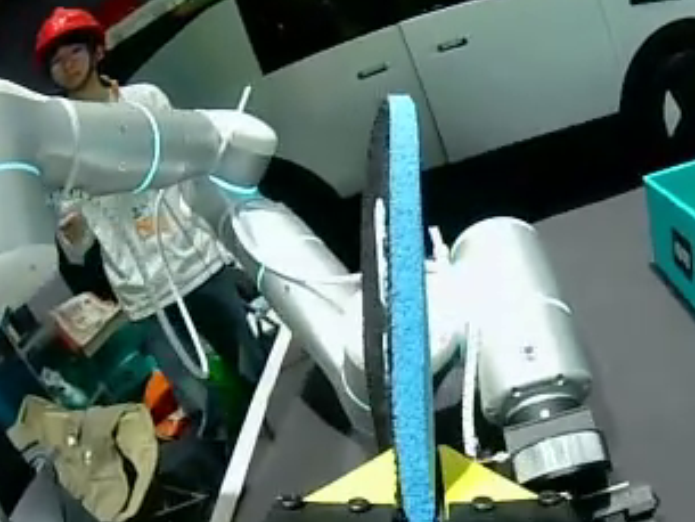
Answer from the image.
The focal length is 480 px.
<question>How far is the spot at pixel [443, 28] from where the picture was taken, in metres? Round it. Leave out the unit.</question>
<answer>2.2</answer>
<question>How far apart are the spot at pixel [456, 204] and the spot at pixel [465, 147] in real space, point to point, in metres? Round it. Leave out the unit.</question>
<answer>0.3</answer>
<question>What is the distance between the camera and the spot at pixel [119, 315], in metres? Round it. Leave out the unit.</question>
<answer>2.4</answer>
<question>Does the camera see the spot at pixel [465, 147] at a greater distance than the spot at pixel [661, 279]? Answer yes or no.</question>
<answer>Yes</answer>
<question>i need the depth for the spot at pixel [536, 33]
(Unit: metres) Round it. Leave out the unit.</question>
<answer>2.1</answer>
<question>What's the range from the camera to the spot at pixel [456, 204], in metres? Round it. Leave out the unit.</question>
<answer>2.6</answer>
